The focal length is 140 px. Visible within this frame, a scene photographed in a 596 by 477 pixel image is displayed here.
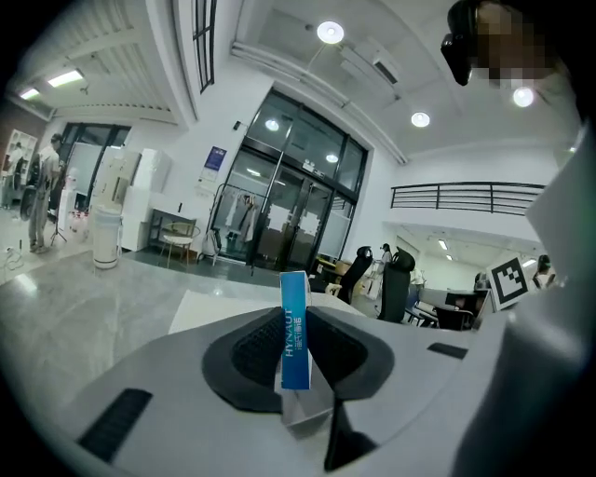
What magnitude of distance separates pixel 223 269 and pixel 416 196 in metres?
5.214

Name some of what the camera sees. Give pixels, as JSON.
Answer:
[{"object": "bandage box", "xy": [295, 338]}]

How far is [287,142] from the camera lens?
288.7 centimetres

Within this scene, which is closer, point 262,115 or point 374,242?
point 262,115

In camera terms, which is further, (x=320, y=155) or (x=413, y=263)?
(x=320, y=155)

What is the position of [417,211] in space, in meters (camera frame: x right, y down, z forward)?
(3.382, -0.790, 3.080)

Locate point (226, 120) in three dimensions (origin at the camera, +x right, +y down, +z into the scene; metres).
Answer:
(-1.293, -2.299, 2.069)

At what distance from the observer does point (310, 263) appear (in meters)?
3.580

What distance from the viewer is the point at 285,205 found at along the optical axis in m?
3.094

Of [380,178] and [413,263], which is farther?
[380,178]

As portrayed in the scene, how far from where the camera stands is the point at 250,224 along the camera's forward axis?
2325 mm

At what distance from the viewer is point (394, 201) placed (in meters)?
3.858

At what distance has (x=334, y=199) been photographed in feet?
12.007

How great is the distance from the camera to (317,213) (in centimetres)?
344.5

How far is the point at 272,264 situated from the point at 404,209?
4.007 metres

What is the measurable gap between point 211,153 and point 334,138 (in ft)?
10.483

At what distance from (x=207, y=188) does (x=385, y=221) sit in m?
4.721

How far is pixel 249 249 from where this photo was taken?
293.7 centimetres
